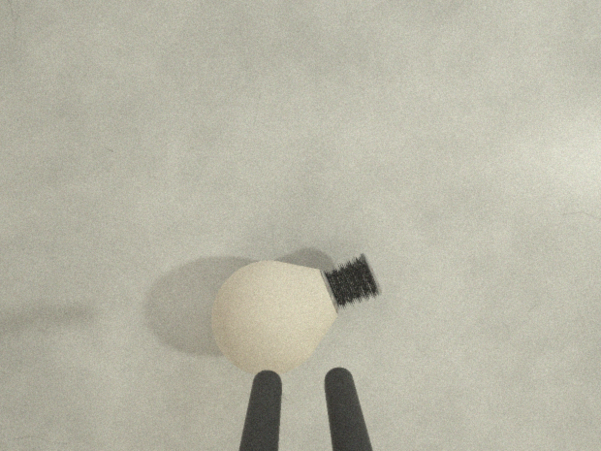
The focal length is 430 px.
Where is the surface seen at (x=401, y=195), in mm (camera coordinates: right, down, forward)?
(60, -18, 252)

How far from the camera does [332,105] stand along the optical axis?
9.60 inches

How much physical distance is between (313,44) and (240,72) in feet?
0.144

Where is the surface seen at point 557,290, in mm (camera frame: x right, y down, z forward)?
(159, 40, 262)

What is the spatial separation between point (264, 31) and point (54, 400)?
25.0 centimetres

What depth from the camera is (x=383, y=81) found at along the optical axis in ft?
0.798

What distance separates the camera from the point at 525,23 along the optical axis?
0.794 ft

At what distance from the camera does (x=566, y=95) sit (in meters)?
0.248

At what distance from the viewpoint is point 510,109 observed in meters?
0.248

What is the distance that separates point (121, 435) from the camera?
10.40 inches

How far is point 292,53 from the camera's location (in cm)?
24.0

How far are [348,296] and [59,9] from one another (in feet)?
0.720

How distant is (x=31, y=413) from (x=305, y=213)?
0.206 metres

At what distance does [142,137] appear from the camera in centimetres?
24.2

